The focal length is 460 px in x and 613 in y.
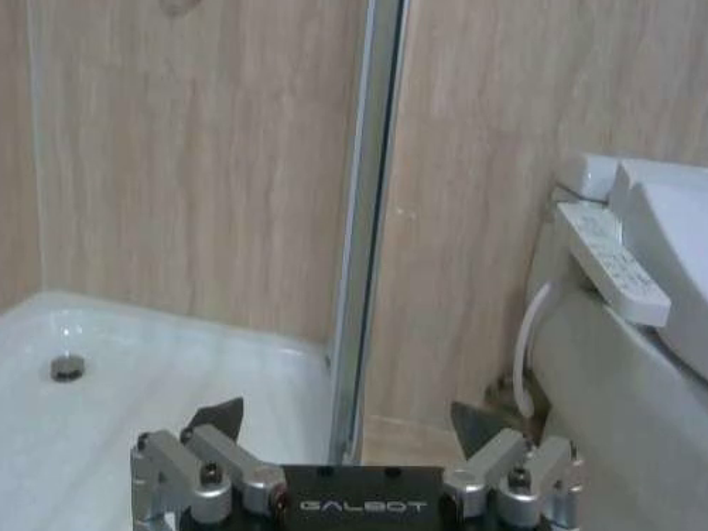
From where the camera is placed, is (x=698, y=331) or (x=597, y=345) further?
(x=597, y=345)

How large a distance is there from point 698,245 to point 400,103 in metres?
0.597

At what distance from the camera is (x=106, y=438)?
0.885 m

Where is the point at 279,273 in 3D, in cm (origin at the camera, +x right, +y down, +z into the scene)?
(-19.0, 1.4, 115.9)

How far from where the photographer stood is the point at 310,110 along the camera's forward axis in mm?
1078

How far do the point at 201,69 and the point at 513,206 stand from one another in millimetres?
777

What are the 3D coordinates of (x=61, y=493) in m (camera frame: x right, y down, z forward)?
(-0.508, 0.297, 0.772)

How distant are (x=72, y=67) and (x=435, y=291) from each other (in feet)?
3.189

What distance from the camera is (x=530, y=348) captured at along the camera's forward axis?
40.34 inches

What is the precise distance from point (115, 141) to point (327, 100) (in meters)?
0.528

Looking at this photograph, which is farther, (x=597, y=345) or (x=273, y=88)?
(x=273, y=88)

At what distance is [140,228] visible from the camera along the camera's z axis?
1.145 m

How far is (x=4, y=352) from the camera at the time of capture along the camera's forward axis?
99.0 centimetres

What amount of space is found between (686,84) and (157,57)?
119.5 centimetres

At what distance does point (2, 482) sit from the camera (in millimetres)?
766

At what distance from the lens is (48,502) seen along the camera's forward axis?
755mm

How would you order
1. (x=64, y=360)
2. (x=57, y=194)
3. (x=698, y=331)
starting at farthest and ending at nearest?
(x=57, y=194), (x=64, y=360), (x=698, y=331)

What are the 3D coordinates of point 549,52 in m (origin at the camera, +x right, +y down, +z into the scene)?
(0.431, -0.355, 1.051)

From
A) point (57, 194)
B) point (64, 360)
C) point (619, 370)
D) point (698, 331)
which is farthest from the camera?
point (57, 194)

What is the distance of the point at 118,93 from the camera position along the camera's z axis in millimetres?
1077

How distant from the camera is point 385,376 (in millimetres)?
1220

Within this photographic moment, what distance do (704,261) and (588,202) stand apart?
0.259 m
